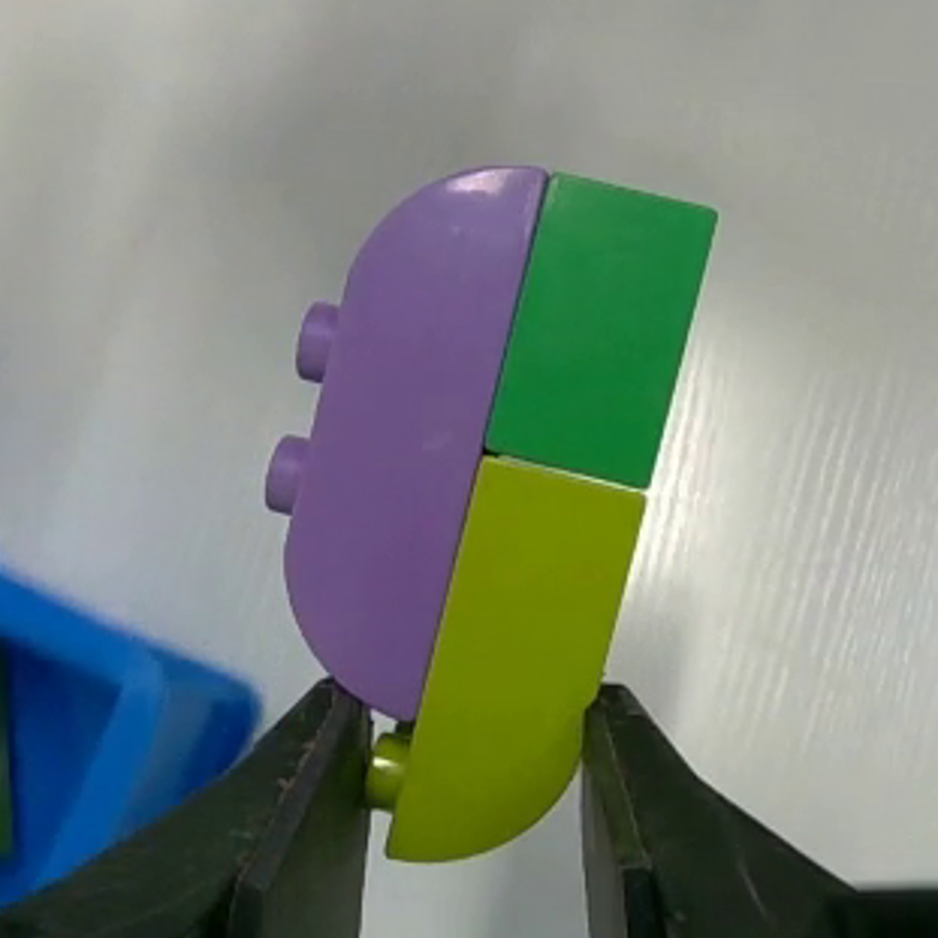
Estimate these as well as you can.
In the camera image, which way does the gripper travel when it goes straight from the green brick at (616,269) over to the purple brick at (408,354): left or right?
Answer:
Left
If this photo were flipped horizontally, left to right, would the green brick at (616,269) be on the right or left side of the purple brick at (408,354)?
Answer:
Left
